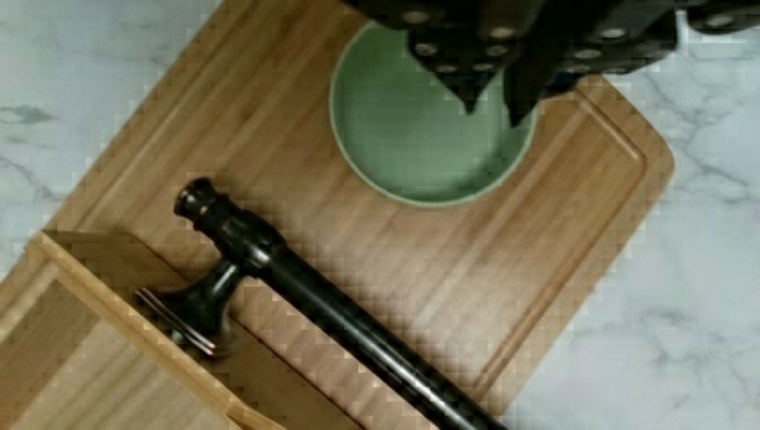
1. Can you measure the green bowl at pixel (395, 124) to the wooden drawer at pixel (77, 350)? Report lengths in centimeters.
23.6 cm
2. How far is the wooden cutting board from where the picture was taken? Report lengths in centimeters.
34.7 cm
